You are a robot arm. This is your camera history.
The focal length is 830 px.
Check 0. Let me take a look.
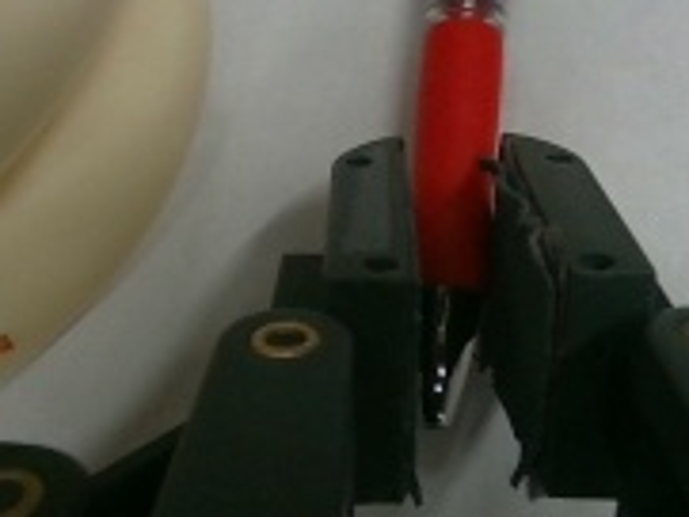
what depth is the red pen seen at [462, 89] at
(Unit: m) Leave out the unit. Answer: 0.100
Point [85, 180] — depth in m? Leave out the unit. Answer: 0.087
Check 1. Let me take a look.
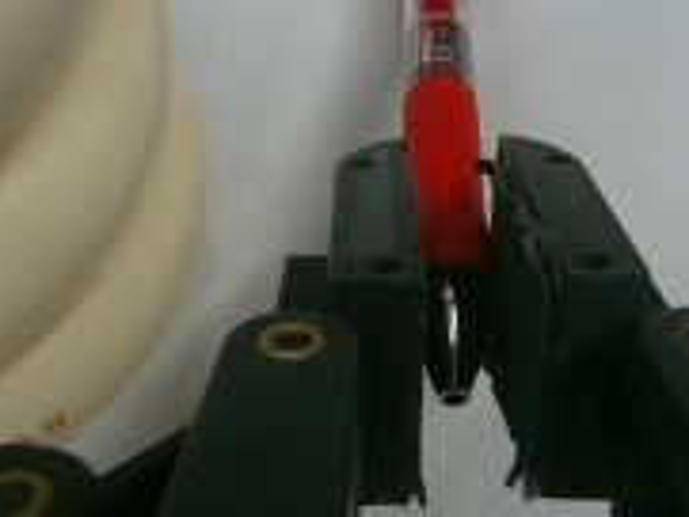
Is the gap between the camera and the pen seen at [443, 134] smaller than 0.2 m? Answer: Yep
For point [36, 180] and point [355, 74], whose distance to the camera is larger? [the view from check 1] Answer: point [355, 74]
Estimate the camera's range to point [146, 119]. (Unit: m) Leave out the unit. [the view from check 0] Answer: 0.096
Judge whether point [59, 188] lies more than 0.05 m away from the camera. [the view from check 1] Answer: Yep
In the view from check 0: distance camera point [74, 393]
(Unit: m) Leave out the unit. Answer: 0.112
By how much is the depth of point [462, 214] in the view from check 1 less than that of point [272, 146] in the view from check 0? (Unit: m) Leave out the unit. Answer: 0.025
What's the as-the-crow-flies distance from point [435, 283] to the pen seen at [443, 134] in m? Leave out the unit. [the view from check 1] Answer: 0.025
